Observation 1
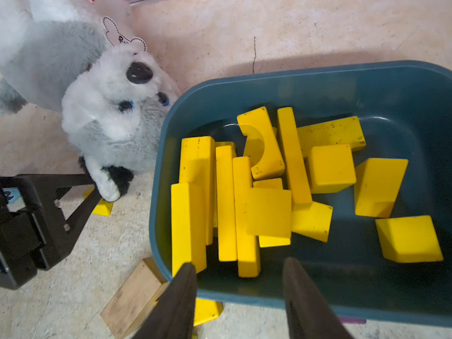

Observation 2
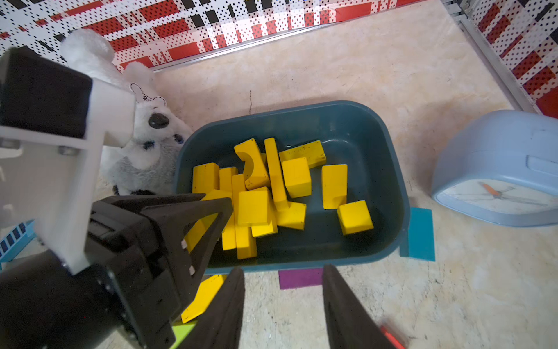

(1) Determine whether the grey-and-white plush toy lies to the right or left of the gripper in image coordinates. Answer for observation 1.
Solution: left
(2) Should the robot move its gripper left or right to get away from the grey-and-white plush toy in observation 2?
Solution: right
